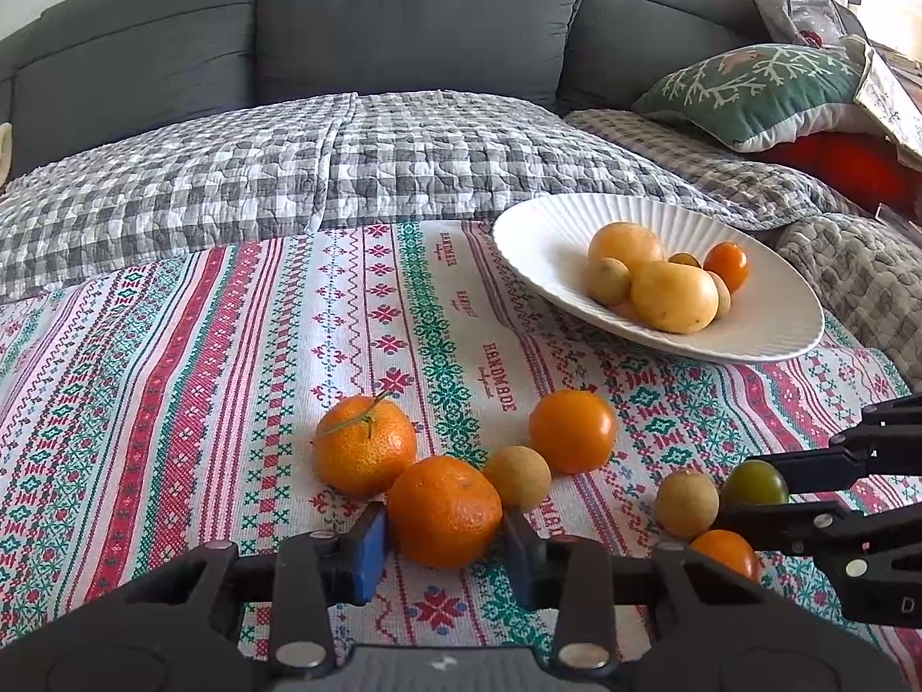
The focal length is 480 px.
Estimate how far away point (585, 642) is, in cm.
6.3
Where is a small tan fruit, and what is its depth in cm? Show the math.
Location: (517, 478)
Opposite edges: (502, 447), (539, 506)
Size in pixels = sqrt((539 - 502)^2 + (506 - 447)^2) = 70 px
Real size: about 2.5 cm
Distance = focal length * real size / size in pixels = 480 * 2.5 / 70 = 17.1 cm
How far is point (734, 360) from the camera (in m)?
0.181
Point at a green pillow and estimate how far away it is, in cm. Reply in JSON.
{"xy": [760, 92], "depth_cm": 38.4}
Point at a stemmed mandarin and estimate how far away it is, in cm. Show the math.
Location: (364, 444)
Opposite edges: (322, 481), (402, 411)
Size in pixels = sqrt((402 - 322)^2 + (481 - 411)^2) = 106 px
Real size: about 3.9 cm
Distance = focal length * real size / size in pixels = 480 * 3.9 / 106 = 17.7 cm
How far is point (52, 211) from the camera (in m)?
0.316
